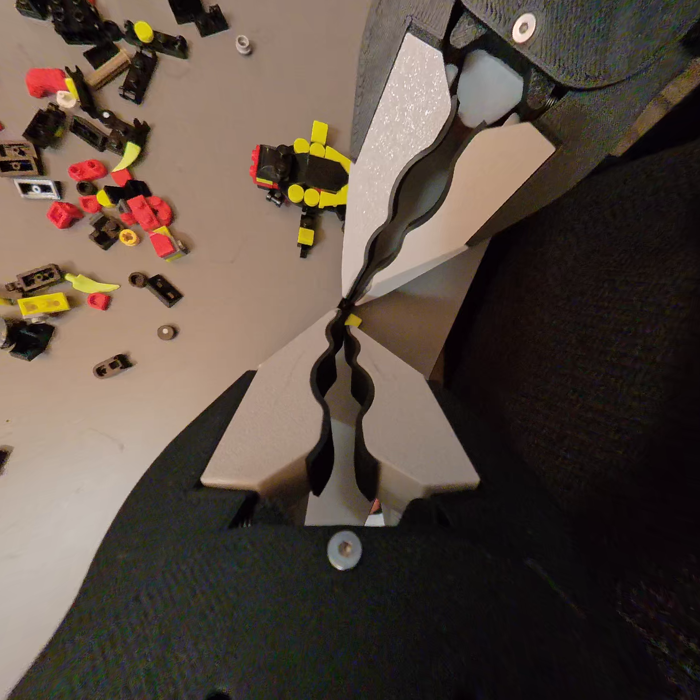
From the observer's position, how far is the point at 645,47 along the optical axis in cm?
8.0

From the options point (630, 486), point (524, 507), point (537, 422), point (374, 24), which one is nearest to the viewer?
point (524, 507)

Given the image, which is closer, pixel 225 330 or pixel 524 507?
pixel 524 507

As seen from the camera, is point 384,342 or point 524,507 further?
point 384,342

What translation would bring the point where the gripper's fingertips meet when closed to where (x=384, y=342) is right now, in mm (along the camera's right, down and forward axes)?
(21, 10, 26)

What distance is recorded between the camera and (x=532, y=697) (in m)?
0.037

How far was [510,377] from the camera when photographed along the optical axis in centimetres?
17.0

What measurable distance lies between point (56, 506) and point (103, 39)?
235 mm

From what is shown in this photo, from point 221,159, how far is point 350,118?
3.12 inches

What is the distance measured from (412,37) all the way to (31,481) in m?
0.245

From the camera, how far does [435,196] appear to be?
18.5cm

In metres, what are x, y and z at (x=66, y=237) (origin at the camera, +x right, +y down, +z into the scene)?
(-0.141, -0.056, 0.146)

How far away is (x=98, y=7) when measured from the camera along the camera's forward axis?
0.149 meters

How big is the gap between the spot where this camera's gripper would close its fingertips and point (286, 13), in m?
0.181

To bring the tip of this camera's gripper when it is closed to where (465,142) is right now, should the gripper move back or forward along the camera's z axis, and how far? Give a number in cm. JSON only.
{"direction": "back", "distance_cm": 4.7}

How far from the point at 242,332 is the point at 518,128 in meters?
0.147

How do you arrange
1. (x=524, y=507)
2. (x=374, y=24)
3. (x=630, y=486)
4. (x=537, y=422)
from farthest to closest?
(x=537, y=422) > (x=630, y=486) > (x=374, y=24) > (x=524, y=507)

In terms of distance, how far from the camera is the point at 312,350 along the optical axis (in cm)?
10.8

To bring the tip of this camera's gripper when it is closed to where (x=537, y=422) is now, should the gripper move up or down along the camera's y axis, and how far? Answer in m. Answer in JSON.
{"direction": "down", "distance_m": 0.053}

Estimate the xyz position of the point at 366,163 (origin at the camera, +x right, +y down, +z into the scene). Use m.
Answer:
(0.007, -0.075, 0.119)

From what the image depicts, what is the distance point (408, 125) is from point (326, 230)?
74 mm

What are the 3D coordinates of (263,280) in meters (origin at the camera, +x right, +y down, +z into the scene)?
(-0.049, -0.039, 0.165)

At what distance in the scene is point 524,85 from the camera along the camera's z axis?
10.1cm

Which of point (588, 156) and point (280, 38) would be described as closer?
point (588, 156)

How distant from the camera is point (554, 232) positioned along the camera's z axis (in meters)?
0.180

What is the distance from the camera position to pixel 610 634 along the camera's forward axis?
0.045 meters

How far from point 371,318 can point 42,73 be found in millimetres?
197
